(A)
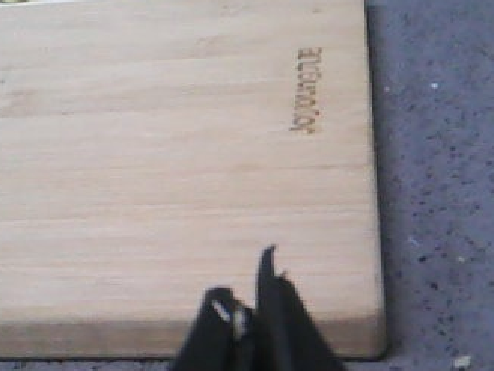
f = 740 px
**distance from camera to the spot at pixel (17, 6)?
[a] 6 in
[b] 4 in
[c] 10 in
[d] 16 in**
d

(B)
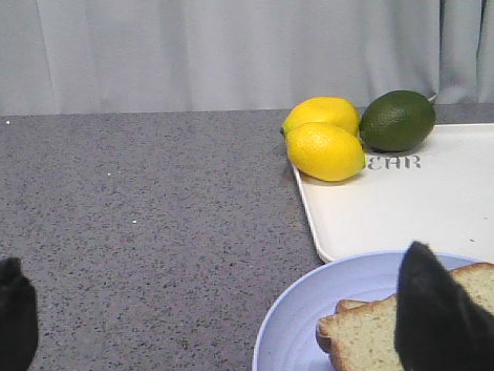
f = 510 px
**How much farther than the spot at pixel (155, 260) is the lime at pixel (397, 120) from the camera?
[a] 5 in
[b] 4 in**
a

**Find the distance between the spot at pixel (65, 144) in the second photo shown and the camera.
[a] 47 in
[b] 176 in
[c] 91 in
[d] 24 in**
d

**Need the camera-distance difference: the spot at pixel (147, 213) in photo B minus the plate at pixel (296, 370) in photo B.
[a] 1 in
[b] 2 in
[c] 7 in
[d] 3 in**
c

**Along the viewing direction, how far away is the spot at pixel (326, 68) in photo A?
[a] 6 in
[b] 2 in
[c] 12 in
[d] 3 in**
c

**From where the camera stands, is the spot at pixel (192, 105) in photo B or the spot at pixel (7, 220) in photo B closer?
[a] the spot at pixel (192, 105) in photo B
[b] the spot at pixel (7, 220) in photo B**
b

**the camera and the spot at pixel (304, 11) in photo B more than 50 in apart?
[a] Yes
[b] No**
b

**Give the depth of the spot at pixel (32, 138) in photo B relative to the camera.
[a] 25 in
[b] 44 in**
a

